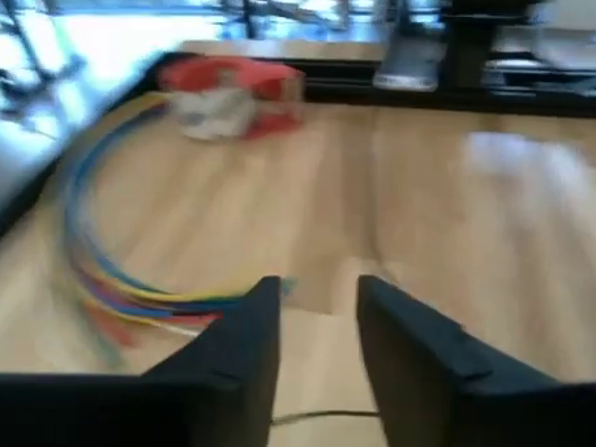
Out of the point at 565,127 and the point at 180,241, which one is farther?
the point at 565,127

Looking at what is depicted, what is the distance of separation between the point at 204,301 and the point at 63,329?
0.319 ft

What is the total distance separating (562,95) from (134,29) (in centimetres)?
335.2

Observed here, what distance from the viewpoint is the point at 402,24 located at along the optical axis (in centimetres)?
56.0

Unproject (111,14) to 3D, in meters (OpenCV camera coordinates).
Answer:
(-1.507, -1.683, 3.283)

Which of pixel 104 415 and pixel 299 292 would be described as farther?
pixel 299 292

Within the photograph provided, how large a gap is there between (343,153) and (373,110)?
3.36 inches

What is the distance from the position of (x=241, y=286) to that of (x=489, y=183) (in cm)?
22.4

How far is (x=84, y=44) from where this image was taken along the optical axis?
293.3cm

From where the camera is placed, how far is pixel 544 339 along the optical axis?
0.257 m

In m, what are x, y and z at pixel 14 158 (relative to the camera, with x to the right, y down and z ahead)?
(-1.357, -0.312, 1.915)

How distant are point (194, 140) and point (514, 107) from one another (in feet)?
1.062

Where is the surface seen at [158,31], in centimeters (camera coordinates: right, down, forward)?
(-102.8, -140.7, 301.8)

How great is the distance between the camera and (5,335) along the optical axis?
0.267 metres

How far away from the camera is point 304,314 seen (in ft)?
0.900

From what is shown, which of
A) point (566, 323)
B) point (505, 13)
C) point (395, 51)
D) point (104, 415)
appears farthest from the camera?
point (395, 51)

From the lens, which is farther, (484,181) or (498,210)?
(484,181)

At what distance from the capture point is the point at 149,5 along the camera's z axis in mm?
3176

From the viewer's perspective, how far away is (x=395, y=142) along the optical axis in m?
0.413

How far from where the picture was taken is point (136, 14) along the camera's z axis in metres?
3.265

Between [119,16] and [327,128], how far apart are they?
357.1 cm

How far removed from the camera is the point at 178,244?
324mm

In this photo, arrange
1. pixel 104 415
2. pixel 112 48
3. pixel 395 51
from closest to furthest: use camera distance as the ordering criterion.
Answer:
1. pixel 104 415
2. pixel 395 51
3. pixel 112 48
